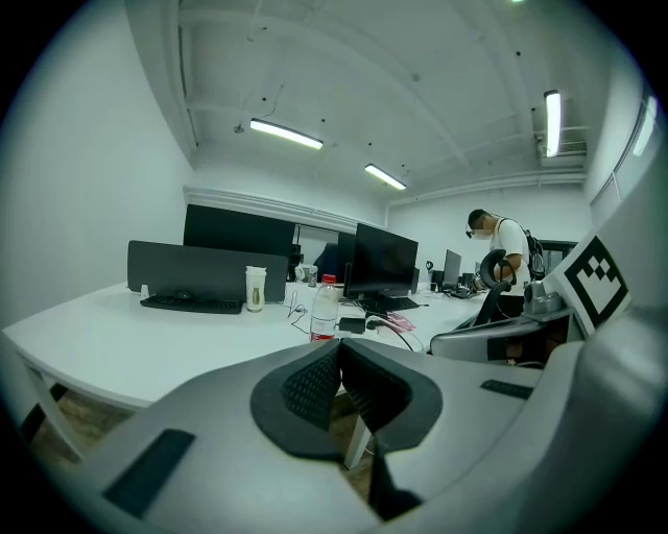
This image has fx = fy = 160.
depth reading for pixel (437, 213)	3.4 m
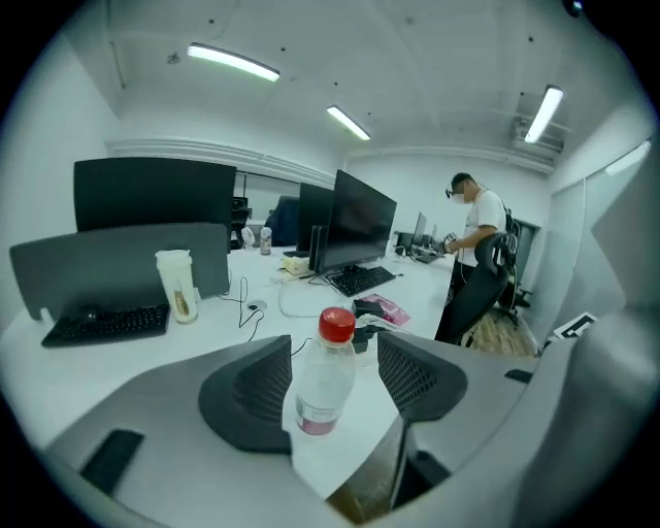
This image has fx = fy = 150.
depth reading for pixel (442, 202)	2.7 m
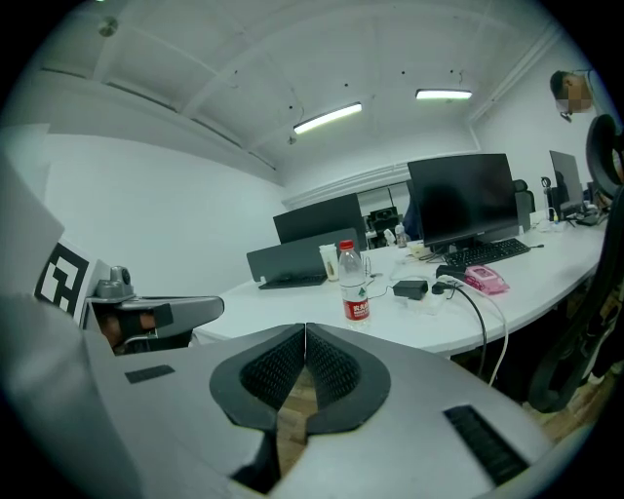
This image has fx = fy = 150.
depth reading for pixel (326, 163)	3.2 m
